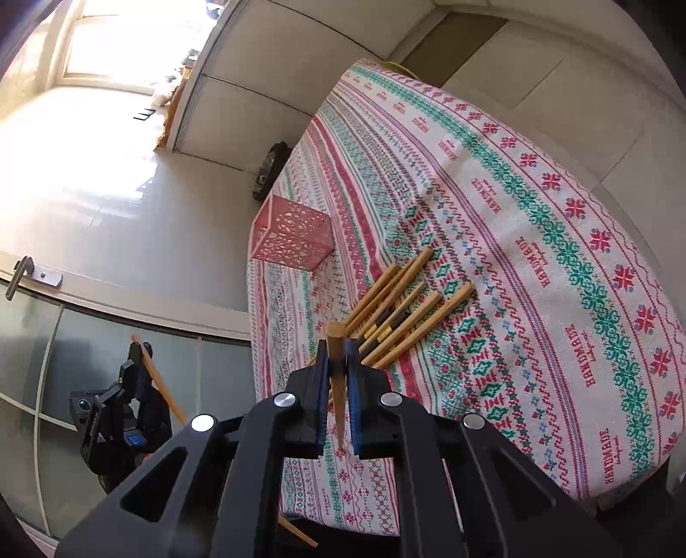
Query: Tell me the distance from the camera to pixel (538, 171). Measure in cm.
Result: ~14.0cm
Query: Which one is farther, camera-wise: pixel (148, 247) or pixel (269, 77)?
Result: pixel (269, 77)
Query: Quick check: how far is pixel (535, 444) from pixel (349, 504), in cm?
Result: ~21.7cm
Query: Pixel (320, 264) and pixel (535, 444): which of them is farther from the lens?
Result: pixel (320, 264)
Query: Which is at a greater distance from the camera, pixel (452, 368) or pixel (349, 504)?
Result: pixel (349, 504)
